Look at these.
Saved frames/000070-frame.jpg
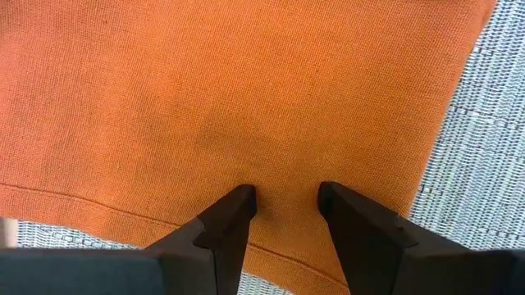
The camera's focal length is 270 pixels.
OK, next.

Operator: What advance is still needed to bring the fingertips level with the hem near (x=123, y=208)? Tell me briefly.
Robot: Roughly 5 mm.
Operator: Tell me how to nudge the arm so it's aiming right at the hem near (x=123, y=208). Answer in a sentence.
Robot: The move is 73 mm left and 10 mm down.
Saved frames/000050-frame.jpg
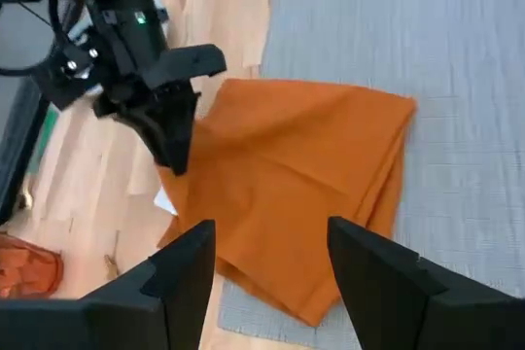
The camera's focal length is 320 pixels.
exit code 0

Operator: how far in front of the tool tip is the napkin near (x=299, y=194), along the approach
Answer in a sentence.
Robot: That'd be 204 mm.
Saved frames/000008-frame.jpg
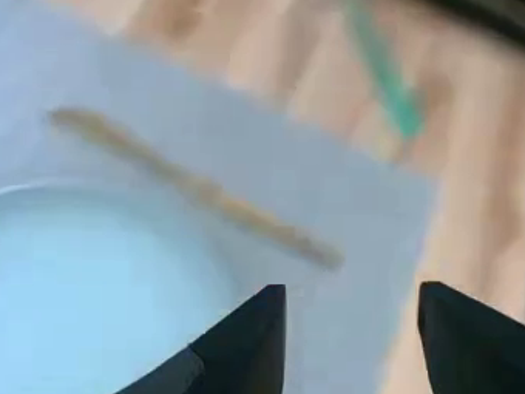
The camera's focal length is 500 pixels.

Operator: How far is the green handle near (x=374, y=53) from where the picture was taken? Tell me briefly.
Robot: Somewhere near 420 mm.
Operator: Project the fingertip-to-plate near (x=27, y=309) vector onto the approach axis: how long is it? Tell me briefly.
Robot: About 149 mm along the axis.
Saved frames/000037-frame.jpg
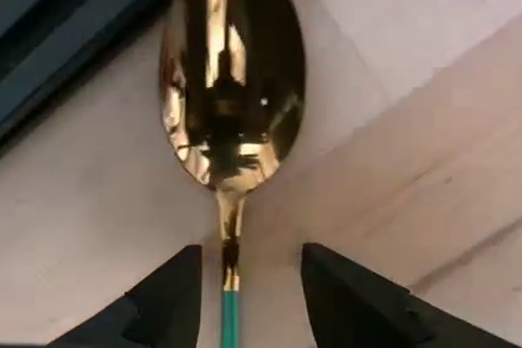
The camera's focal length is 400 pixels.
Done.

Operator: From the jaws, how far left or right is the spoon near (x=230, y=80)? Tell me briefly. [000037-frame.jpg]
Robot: Estimate: 7 mm left.
